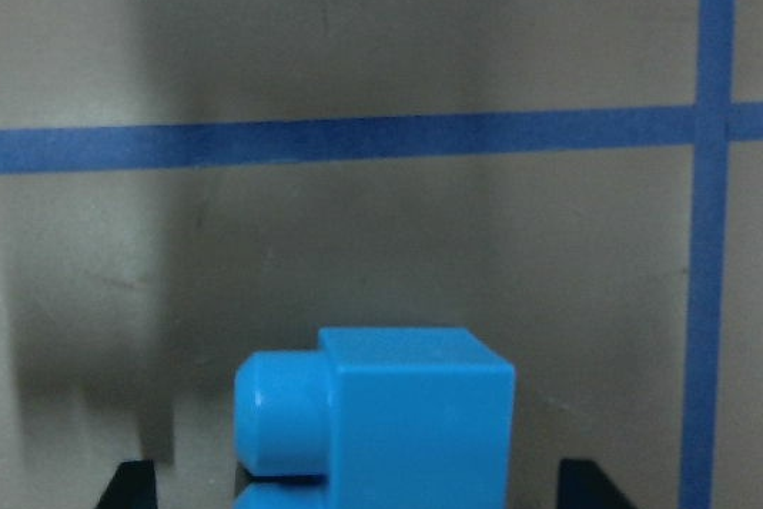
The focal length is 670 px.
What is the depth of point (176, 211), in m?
0.157
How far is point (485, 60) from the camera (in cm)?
16.0
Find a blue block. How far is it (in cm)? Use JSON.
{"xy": [390, 419], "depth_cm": 12.8}
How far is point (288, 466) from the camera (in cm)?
13.5
